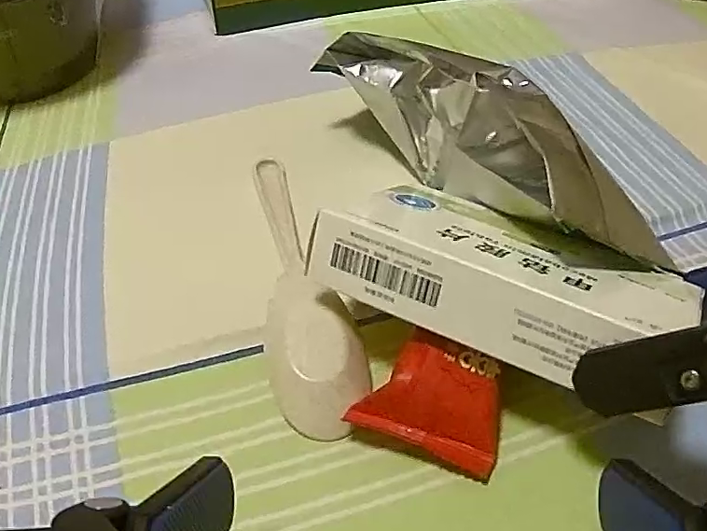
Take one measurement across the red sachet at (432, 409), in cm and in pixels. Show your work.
True size ≈ 3.4 cm
Endpoints: (415, 450), (459, 346)
Size in the image = √((459 − 415)² + (450 − 346)²) = 113 px
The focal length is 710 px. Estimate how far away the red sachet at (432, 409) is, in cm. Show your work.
Distance from the camera = focal length × true size / size in the image = 710 × 3.4 / 113 = 21.4 cm
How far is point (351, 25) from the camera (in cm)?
44.8
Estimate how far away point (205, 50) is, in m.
0.42
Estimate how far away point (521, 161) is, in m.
0.23
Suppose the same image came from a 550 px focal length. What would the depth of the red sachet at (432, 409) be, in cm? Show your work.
Distance from the camera = focal length × true size / size in the image = 550 × 3.4 / 113 = 16.5 cm
